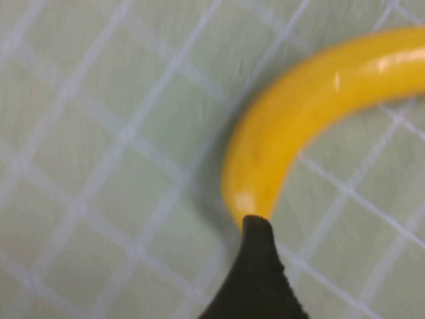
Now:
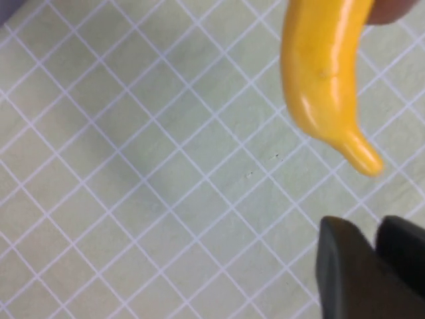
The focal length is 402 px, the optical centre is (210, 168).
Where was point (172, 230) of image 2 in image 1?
[91, 237]
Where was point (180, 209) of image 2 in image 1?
[97, 198]
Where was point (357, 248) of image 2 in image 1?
on the gripper
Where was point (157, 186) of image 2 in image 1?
[48, 167]
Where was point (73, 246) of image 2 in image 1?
out of view
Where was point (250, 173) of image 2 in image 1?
[204, 113]
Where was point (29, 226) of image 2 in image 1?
out of view
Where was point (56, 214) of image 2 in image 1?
out of view
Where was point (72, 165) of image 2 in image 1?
out of view
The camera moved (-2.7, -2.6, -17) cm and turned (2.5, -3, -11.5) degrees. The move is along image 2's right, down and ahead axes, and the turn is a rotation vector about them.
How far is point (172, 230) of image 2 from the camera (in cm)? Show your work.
In image 1: (91, 237)
Lens distortion: small
With the camera's turn undone = (91, 237) rotated by (-2.5, 3, 11.5) degrees = (100, 231)
Shift in x = 100 − 172 = -72 px
Pixels from centre = 100 − 210 = -110 px
Depth = (focal length × move right − pixels from centre × move ahead) / shift = (402 × (-2.7) − (-110) × (-17)) / (-72) = (-1085.4 − 1870) / (-72) = -2955.4 / (-72) = 41.0 cm
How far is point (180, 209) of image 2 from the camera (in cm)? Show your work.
In image 1: (97, 198)
Lens distortion: small
With the camera's turn undone = (97, 198) rotated by (-2.5, 3, 11.5) degrees = (114, 194)
Shift in x = 114 − 180 = -66 px
Pixels from centre = 114 − 210 = -96 px
Depth = (focal length × move right − pixels from centre × move ahead) / shift = (402 × (-2.7) − (-96) × (-17)) / (-66) = (-1085.4 − 1632) / (-66) = -2717.4 / (-66) = 41.2 cm
